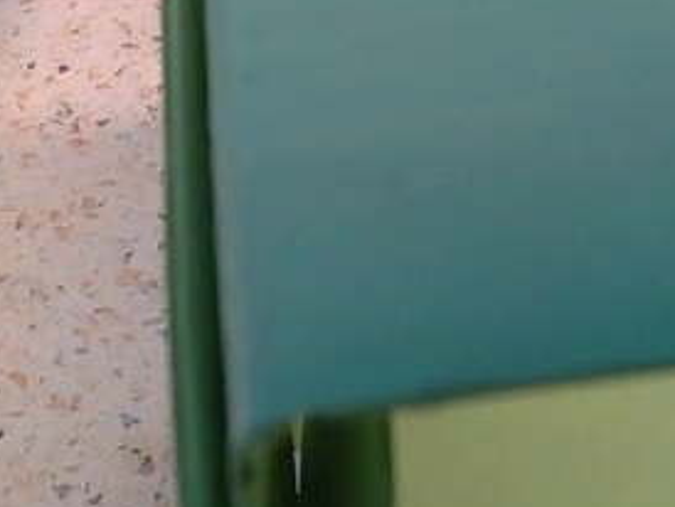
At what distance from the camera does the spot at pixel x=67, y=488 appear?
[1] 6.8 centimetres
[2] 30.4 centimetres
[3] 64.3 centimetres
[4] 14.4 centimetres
4
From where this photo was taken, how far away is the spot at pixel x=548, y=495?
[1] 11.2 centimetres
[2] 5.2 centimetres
1
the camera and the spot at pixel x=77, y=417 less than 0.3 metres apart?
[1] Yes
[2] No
1
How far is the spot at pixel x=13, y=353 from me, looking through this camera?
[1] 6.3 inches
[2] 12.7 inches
1
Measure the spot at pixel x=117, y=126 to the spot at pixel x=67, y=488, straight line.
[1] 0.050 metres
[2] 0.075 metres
2
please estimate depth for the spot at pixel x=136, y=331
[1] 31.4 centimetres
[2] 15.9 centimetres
2
